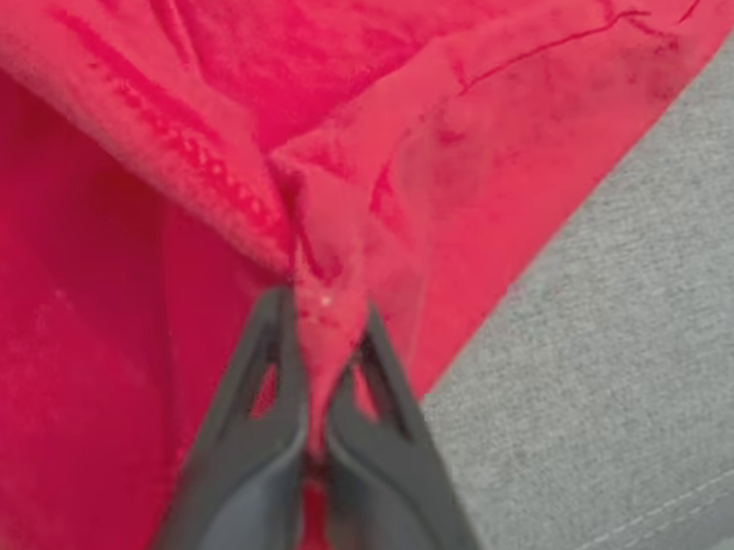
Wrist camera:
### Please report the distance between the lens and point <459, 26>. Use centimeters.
19.9 cm or so.

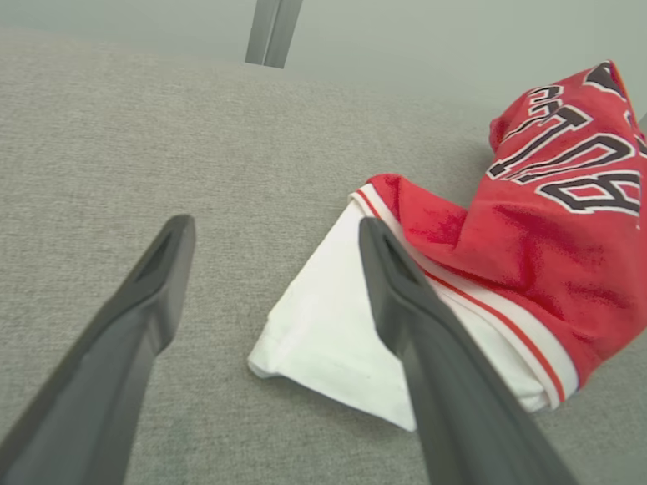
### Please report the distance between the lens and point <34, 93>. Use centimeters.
25.0 cm or so.

